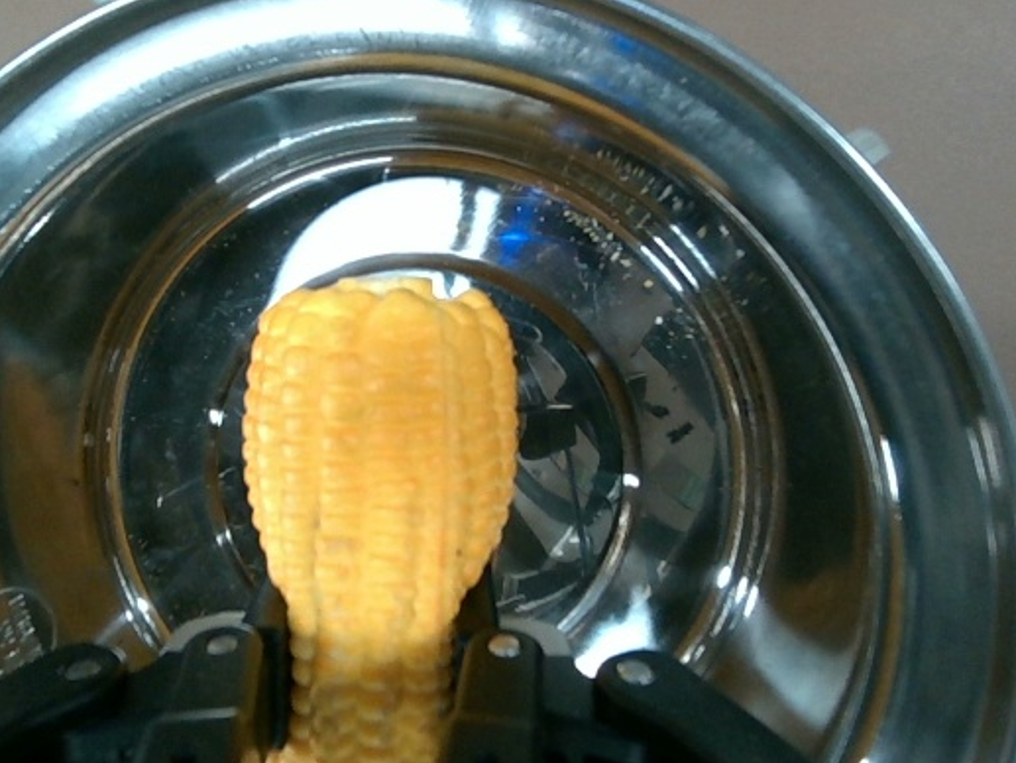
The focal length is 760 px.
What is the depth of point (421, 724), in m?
0.12
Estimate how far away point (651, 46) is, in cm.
13.6
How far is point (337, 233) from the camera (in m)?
0.21
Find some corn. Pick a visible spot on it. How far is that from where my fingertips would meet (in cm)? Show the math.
Where the fingertips would meet: pixel (387, 588), depth ≈ 16.4 cm
Corn: pixel (382, 425), depth ≈ 12.3 cm
Ahead = object depth - fingertip depth = 12.3 - 16.4 = -4.1 cm
Right of the fingertips ≈ 0.2 cm
Down from the fingertips ≈ -4.1 cm
Straight-line distance = sqrt(ahead^2 + right^2 + down^2) = sqrt((-4.1)^2 + 0.2^2 + (-4.1)^2) = 5.8 cm
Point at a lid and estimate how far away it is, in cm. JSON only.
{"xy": [771, 490], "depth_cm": 18.1}
